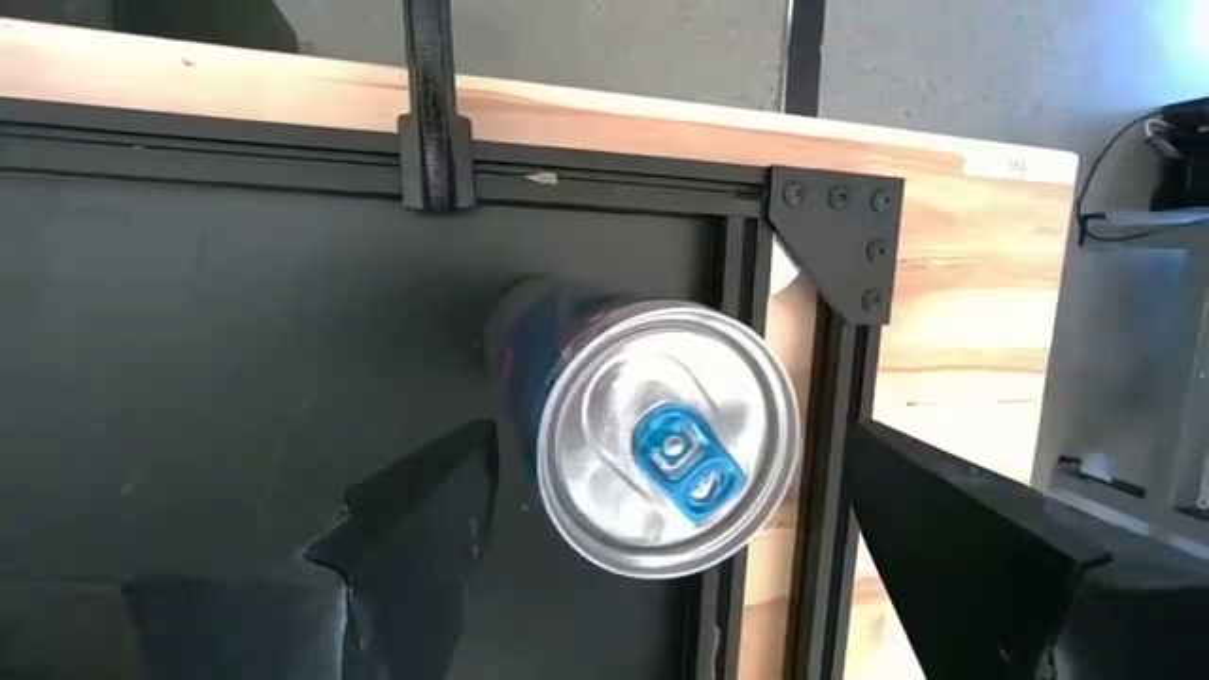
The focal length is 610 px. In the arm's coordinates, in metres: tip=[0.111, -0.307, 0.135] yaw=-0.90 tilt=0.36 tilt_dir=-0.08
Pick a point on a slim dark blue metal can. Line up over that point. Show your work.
Slim dark blue metal can: at (650, 439)
Spot straight below the gripper: (670, 445)
Error right in the picture ≈ -0.004 m
Error up in the picture ≈ 0.002 m
Picture right, in the arm's axes = (cos(yaw), sin(yaw)) = (cos(-0.90), sin(-0.90)) = (0.622, -0.783)
Picture up, in the arm's axes = (-sin(yaw), cos(yaw)) = (0.783, 0.622)
Move = error right × picture right + error up × picture up = -0.004 × (0.622, -0.783) + 0.002 × (0.783, 0.622) = (-0.001, 0.004) m
Goal = tip + move = (0.111, -0.307) + (-0.001, 0.004) = (0.110, -0.303) m
Length of the move = √((-0.001)² + 0.004²) = 0.004 m
Already lined up (within 0.02 m)? 0.004 < 0.02, so yes
